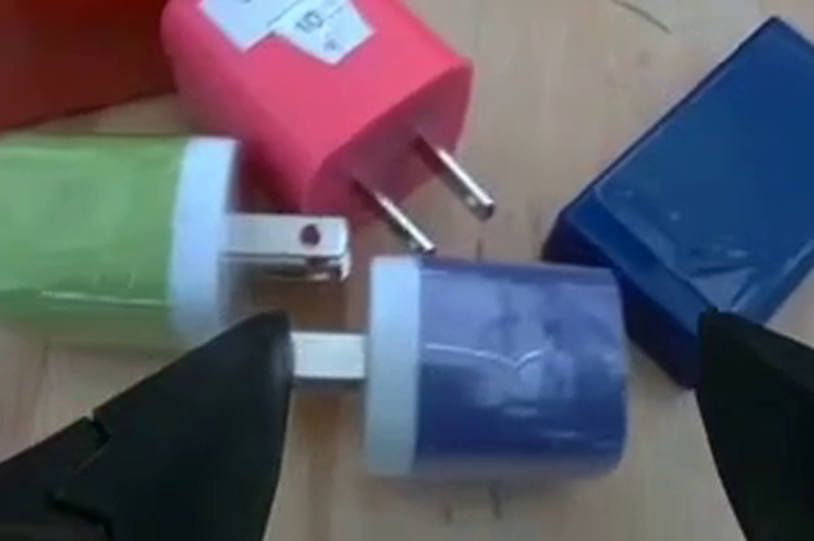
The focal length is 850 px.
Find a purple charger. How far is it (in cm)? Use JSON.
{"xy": [500, 368], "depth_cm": 10.7}
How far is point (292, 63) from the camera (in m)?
0.121
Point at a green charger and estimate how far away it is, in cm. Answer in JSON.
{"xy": [102, 237], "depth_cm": 11.1}
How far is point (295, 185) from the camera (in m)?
0.121
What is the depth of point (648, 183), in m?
0.135
